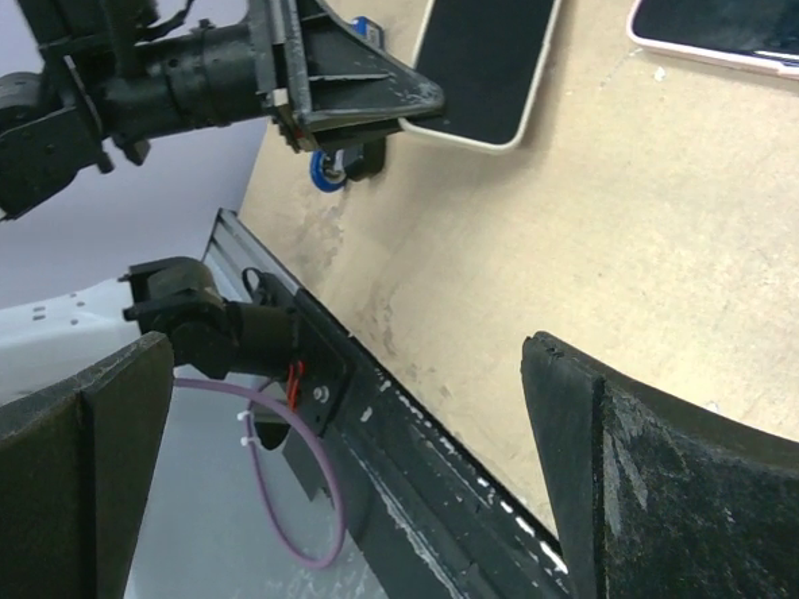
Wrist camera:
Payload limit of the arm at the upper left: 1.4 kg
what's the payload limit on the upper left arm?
The upper left arm's payload limit is 1.4 kg.

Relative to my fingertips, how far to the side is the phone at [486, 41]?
Right: 8.8 cm

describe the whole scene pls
The view is tilted, with two black gripper fingers in the foreground and another black robot arm reaching in from the upper left. Two flat devices with dark screens lie near the top, and there's a blue and black object partly hidden behind the other arm's gripper. A dark metal frame runs along the table edge, with a purple cable looping beside it at the lower left.

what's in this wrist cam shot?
A robot arm with a black gripper is over a worn tan tabletop with two dark-screened, phone-like devices on it, and the camera's own gripper fingers show at the edges.

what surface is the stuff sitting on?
A worn, light tan tabletop.

